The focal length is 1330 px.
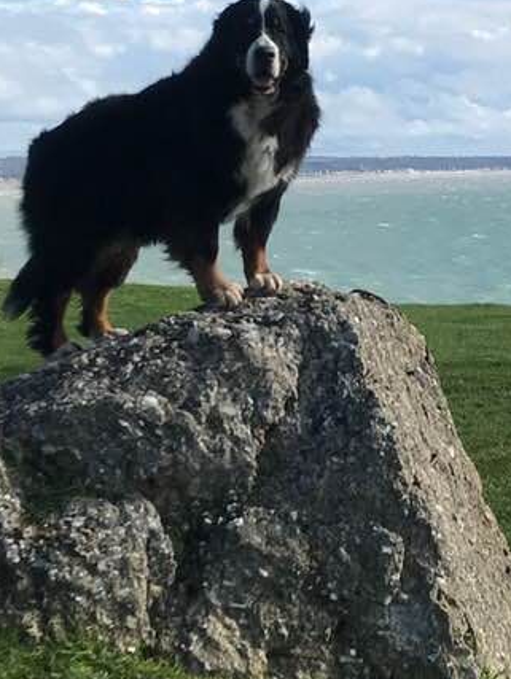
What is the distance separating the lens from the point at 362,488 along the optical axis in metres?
5.34

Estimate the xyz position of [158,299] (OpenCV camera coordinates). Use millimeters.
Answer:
(-1885, -772, 25726)

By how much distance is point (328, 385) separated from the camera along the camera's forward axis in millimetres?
5526

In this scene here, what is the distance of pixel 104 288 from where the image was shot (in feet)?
24.2

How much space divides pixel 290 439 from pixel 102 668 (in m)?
1.25

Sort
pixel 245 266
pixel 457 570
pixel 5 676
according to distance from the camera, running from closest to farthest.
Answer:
pixel 5 676 → pixel 457 570 → pixel 245 266

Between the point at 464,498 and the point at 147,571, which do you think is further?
the point at 464,498

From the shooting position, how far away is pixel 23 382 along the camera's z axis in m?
5.67

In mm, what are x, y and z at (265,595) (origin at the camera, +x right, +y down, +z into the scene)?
(35, 989, 5163)

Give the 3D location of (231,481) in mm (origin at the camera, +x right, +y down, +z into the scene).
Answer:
(-96, 563, 5307)

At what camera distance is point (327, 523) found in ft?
17.4

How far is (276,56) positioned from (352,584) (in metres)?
2.45

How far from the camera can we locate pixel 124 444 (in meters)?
5.20

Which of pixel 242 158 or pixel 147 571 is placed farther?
pixel 242 158

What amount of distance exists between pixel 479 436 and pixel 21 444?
9.08 metres

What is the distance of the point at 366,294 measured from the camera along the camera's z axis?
622 cm

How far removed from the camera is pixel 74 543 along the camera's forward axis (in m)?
4.94

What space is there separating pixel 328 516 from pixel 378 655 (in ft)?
1.86

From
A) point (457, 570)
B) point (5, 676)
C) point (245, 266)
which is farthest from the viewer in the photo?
point (245, 266)

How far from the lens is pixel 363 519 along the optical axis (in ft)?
17.4

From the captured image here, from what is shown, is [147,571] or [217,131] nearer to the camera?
[147,571]

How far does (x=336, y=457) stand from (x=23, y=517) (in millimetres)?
1282

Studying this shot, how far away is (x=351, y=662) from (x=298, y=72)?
9.33 feet
